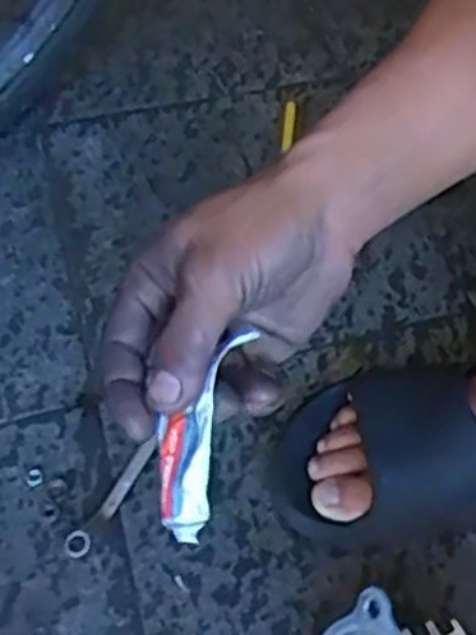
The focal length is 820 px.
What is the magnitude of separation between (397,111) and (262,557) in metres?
0.297

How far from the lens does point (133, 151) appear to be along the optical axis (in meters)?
0.720

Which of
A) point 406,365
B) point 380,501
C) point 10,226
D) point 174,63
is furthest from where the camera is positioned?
point 174,63

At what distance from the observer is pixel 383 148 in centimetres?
36.8

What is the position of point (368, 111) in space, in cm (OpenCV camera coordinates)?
(5.9, -9.4, 36.8)

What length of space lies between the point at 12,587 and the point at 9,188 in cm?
33.2

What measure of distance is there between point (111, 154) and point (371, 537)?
395 mm

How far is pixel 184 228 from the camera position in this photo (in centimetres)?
35.1

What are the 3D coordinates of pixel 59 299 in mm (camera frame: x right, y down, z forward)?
(-135, -15, 636)

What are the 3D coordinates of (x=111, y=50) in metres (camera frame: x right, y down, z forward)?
(-0.121, -0.257, 0.792)

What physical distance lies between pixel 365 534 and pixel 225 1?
567 millimetres

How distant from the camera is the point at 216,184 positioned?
0.709 metres

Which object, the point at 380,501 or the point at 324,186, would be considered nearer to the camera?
the point at 324,186

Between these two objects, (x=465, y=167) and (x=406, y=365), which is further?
(x=406, y=365)

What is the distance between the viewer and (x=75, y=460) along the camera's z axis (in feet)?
1.847

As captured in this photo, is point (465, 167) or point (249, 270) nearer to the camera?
point (249, 270)

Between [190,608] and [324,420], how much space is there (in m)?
0.150

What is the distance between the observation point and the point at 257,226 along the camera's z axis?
34.5 centimetres

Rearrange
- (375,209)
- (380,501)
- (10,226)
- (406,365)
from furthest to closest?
(10,226) → (406,365) → (380,501) → (375,209)

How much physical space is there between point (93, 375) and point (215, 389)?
0.273 meters

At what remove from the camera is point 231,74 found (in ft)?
2.570

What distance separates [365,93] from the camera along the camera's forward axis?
0.372 meters

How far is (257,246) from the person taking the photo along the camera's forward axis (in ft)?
1.122
